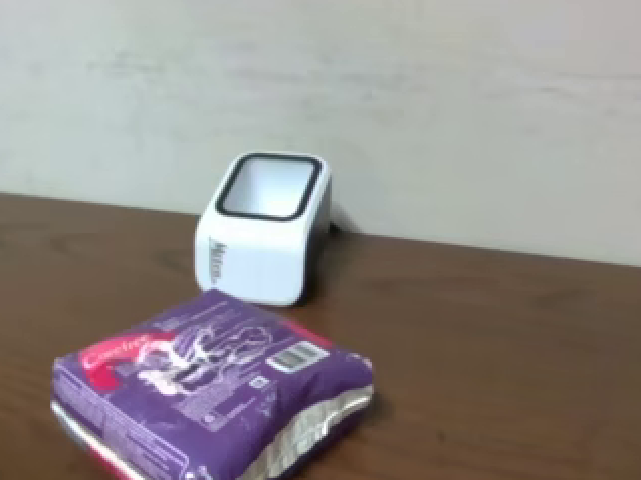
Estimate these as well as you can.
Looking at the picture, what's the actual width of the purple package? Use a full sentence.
The purple package has a width of 119 mm.

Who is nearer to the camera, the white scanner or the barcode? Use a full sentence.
Of the white scanner and the barcode, the shallower in depth is the barcode.

